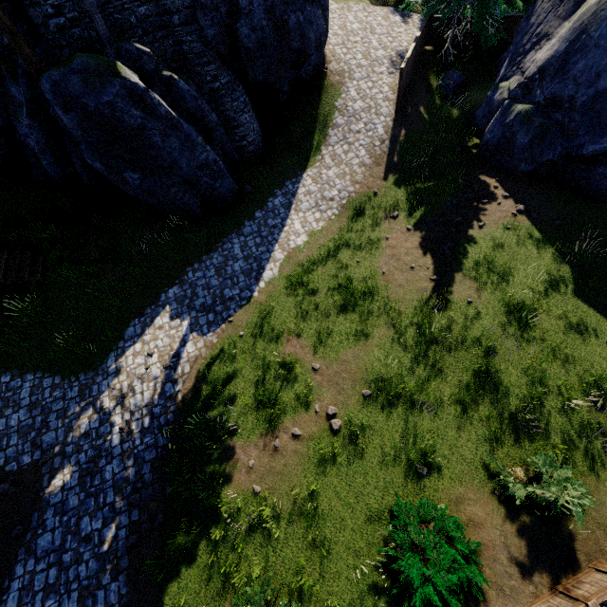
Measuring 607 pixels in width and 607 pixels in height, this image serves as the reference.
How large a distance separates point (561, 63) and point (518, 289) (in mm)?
8367

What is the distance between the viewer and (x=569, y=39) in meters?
10.6

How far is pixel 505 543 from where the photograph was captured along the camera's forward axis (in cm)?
692

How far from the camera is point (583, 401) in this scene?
8.04 metres

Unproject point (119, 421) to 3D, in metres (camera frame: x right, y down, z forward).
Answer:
(-5.77, 3.71, 9.55)

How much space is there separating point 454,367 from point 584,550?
4.58 meters

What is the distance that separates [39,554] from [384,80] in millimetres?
22227

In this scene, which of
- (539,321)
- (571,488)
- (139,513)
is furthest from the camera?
(539,321)

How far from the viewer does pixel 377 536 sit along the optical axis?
728 centimetres

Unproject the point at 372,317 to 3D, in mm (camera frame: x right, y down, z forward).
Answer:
(2345, 469, 10352)

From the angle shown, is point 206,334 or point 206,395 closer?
point 206,395

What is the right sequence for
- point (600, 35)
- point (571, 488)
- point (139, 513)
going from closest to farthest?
1. point (571, 488)
2. point (139, 513)
3. point (600, 35)

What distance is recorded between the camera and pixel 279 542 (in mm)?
7457

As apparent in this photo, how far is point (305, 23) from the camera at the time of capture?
12.6 metres

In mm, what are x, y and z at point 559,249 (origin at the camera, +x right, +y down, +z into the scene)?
(8909, -1868, 10578)

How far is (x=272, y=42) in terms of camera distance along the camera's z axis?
12.5m

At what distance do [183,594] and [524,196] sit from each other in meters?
16.8

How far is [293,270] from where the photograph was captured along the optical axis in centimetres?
1183

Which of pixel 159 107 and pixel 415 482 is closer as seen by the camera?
pixel 415 482

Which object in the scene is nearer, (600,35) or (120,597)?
(120,597)

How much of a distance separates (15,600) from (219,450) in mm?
5819

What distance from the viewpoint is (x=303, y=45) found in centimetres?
1325

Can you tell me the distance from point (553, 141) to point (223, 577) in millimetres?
17526
